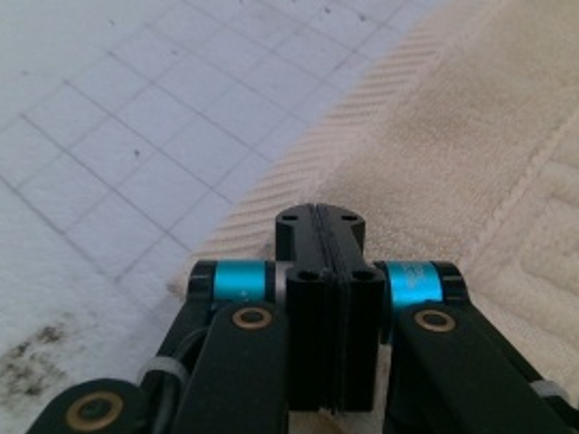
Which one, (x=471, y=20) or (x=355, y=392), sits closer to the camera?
(x=355, y=392)

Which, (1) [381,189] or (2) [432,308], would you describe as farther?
(1) [381,189]

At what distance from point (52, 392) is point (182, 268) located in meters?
0.045

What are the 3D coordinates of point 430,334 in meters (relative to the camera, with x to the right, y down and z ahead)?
(0.021, 0.017, 0.069)

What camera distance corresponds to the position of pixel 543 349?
12.2cm

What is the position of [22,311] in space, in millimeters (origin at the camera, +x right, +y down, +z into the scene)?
(-72, 25, 122)

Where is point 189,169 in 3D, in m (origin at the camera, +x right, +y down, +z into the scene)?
(-0.032, -0.015, 0.146)

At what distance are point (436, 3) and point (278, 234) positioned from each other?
0.143m

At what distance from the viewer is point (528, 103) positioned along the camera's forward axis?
0.165m

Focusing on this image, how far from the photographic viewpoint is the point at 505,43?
180 millimetres

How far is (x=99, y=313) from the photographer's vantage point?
122mm

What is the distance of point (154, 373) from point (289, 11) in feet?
0.530

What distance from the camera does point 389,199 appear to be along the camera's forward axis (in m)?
0.143

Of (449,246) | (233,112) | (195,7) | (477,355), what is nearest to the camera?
(477,355)

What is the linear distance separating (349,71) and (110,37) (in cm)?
9.2

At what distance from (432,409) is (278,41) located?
5.90 inches

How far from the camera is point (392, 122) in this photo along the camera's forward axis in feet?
0.521

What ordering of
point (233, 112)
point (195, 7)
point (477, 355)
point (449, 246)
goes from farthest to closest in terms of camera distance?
point (195, 7)
point (233, 112)
point (449, 246)
point (477, 355)

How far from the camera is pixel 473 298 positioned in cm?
12.8

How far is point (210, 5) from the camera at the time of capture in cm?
18.7

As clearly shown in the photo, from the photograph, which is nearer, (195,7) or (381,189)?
(381,189)

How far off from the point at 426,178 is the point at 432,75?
46mm

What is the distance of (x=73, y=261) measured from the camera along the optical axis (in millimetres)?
129
